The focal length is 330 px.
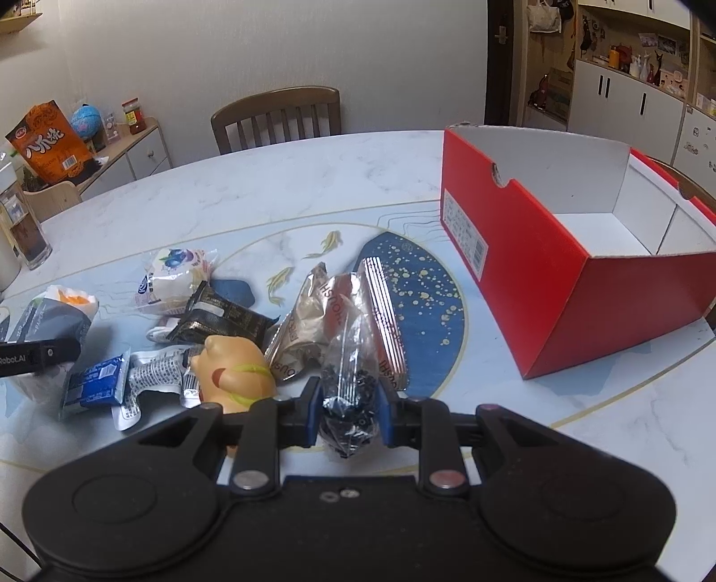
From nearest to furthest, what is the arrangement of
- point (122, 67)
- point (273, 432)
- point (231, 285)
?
point (273, 432) < point (231, 285) < point (122, 67)

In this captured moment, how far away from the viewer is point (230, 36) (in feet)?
2.661

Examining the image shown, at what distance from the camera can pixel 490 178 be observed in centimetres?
21.5

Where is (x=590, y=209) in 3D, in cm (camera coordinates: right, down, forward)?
(32.2, -12.9, 34.8)

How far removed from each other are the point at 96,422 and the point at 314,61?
1.209m

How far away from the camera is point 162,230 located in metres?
0.401

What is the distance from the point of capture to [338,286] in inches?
8.29

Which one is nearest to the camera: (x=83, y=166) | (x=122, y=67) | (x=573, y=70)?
(x=83, y=166)

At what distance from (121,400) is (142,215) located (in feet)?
1.213

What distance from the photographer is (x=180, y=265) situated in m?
0.263

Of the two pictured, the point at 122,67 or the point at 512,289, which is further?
the point at 122,67

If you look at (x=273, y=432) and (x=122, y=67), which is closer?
(x=273, y=432)

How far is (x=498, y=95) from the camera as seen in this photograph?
7.892 feet

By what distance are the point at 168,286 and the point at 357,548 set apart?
26.3 cm

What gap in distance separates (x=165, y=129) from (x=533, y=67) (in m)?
2.909

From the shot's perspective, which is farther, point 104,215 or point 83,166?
point 83,166

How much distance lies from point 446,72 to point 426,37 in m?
0.166

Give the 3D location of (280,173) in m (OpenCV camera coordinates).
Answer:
(-0.108, -0.204, 0.478)

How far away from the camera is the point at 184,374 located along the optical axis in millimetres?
213

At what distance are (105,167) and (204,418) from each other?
96.5cm

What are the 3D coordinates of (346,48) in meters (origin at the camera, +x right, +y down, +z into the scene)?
(-0.015, -0.906, 0.915)

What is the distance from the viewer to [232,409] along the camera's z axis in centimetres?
16.6

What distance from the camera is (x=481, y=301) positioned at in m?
0.265
